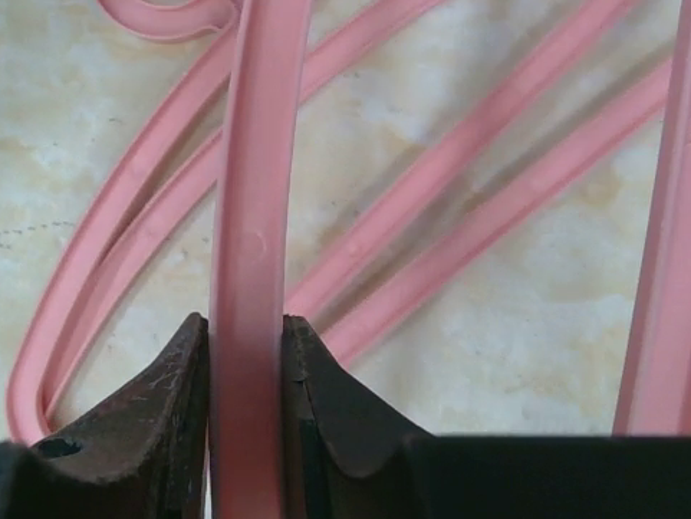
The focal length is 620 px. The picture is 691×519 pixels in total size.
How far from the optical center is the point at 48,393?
0.871 ft

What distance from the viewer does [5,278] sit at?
0.272 metres

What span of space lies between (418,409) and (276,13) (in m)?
0.186

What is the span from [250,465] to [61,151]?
206 millimetres

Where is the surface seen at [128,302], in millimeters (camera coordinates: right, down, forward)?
(-98, 19, 271)

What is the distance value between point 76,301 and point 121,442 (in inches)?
8.31

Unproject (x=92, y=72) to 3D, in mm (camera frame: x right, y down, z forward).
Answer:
(-116, -86, 270)

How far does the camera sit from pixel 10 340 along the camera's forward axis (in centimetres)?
27.2

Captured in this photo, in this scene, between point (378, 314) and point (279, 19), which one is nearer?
point (279, 19)

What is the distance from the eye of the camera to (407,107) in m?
0.270

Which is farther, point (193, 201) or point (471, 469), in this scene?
point (193, 201)

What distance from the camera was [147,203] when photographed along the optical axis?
27.0cm

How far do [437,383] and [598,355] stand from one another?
66 millimetres

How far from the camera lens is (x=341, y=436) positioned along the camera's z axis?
0.256 feet

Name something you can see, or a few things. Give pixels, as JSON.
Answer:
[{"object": "pink hanger", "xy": [263, 150]}]

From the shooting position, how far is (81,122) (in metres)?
0.271

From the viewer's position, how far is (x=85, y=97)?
27.0cm

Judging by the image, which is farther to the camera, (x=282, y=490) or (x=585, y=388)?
(x=585, y=388)
